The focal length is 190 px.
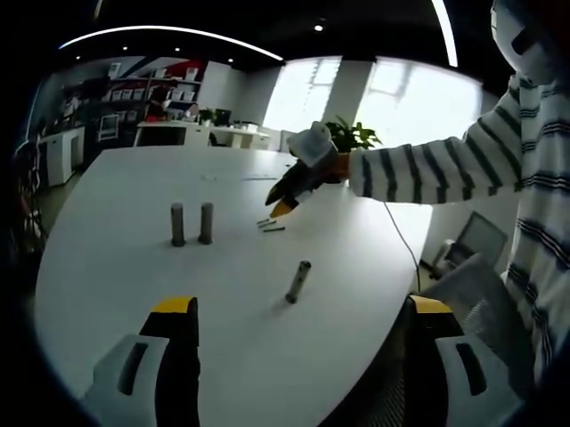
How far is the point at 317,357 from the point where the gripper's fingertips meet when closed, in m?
0.11

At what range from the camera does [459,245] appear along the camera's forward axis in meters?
1.12

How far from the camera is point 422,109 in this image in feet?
5.97

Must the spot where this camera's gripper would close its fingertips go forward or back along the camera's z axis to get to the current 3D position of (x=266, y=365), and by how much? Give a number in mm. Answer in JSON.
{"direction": "forward", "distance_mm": 27}

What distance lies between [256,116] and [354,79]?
9.052ft

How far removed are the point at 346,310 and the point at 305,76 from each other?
4190mm

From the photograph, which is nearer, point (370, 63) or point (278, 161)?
point (278, 161)

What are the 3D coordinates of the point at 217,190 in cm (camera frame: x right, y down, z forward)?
(-21.4, -7.0, 47.0)

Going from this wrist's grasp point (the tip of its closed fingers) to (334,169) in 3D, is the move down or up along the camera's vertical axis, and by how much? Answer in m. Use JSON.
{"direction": "up", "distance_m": 0.146}

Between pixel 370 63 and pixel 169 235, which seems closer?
pixel 169 235

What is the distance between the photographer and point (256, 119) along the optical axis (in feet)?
13.94

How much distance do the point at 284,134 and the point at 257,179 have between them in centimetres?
125.7

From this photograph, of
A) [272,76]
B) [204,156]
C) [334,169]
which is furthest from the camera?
[272,76]

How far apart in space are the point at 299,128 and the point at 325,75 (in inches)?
48.45

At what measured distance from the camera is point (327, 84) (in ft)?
9.29

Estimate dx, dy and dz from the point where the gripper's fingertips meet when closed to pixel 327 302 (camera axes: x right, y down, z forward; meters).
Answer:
(0.038, 0.062, 0.130)

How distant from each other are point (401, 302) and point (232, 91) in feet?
19.64

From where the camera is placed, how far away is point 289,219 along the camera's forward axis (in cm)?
44.2

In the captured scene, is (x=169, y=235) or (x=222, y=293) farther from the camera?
(x=169, y=235)

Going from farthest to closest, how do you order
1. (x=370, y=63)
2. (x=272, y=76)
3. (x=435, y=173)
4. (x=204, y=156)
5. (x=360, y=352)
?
(x=272, y=76) → (x=370, y=63) → (x=204, y=156) → (x=435, y=173) → (x=360, y=352)

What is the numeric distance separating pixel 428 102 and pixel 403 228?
233.3 centimetres

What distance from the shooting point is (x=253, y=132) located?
3.13 meters

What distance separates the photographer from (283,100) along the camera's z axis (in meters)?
3.62

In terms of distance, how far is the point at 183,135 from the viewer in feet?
7.62

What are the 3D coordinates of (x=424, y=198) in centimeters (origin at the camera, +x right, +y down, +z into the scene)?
(22.1, -3.2, 27.7)

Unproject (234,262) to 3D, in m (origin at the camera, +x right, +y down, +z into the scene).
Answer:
(-0.094, 0.068, 0.263)

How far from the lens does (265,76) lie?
12.780 feet
